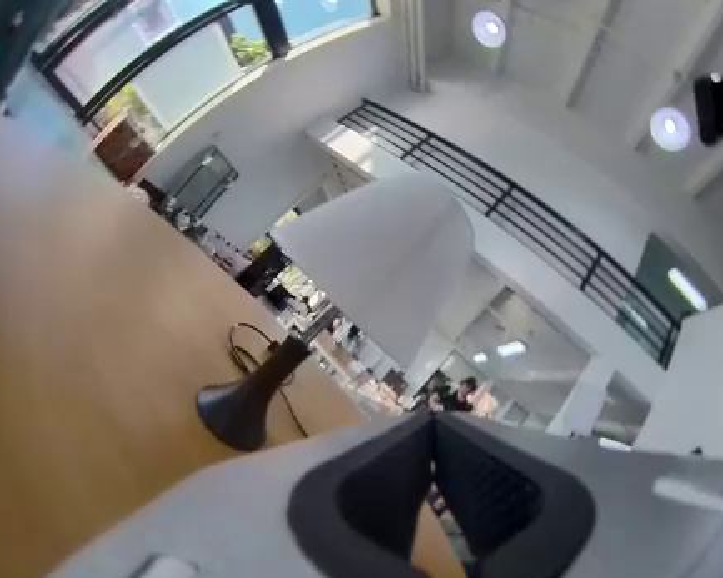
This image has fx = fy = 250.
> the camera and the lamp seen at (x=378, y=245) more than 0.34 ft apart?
Yes
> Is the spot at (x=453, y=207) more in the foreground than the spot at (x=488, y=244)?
Yes
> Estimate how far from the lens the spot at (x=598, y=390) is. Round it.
I'd estimate 4 ft.
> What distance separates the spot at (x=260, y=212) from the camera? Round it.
13 ft, roughly.
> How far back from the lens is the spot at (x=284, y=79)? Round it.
Estimated at 9 ft.
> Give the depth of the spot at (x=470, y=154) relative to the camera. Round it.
That's 10 ft.
